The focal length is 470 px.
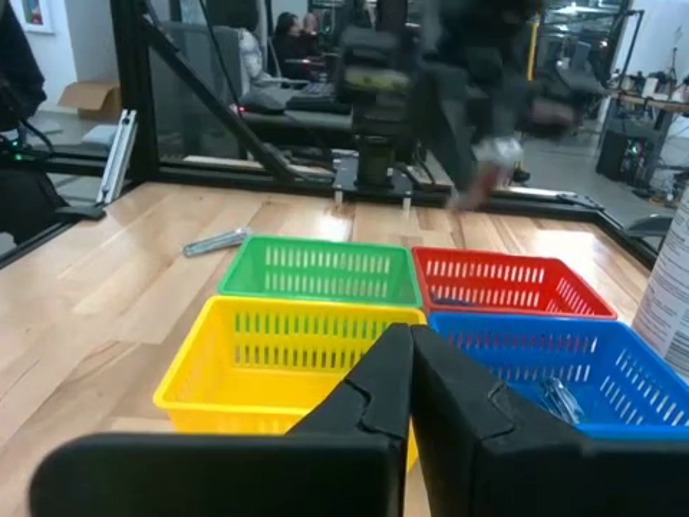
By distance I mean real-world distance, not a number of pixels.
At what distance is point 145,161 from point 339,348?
21.89 inches

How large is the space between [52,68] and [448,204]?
5.189 metres

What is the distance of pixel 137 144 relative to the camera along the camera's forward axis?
0.739 meters

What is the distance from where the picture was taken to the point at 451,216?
2.333 ft

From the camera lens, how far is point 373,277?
44.4 centimetres

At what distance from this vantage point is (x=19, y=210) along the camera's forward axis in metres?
0.650

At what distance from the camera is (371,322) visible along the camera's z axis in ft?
1.106

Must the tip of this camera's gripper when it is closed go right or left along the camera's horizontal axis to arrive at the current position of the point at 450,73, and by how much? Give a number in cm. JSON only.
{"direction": "right", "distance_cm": 5.2}

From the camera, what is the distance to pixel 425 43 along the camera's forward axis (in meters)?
0.329

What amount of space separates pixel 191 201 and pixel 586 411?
569 mm

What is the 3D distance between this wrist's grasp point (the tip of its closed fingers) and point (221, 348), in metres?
0.248

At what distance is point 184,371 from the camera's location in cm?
27.3

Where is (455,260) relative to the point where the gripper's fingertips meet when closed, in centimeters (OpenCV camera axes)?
(9.0, -1.7, 33.3)

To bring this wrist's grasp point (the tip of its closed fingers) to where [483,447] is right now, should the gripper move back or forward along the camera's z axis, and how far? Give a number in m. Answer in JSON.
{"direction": "back", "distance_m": 0.052}

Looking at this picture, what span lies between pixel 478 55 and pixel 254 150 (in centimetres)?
49.4

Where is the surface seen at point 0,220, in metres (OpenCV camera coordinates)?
(-0.441, -0.049, 0.621)

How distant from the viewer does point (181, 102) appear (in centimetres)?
85.2

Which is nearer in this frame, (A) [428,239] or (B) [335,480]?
(B) [335,480]

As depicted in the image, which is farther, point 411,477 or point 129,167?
point 129,167

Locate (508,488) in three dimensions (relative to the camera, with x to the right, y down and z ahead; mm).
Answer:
(17, 24, 48)

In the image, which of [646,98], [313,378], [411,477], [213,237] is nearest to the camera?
[411,477]

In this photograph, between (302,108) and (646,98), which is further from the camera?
(646,98)

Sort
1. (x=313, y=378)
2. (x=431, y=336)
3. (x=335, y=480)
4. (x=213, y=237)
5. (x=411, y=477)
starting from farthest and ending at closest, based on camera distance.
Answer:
(x=213, y=237) > (x=313, y=378) > (x=411, y=477) > (x=431, y=336) > (x=335, y=480)

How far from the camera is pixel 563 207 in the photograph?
0.753 meters

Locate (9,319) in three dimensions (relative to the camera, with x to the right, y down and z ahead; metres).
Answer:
(-0.273, 0.050, 0.393)

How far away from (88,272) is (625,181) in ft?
15.504

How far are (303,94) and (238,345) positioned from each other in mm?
928
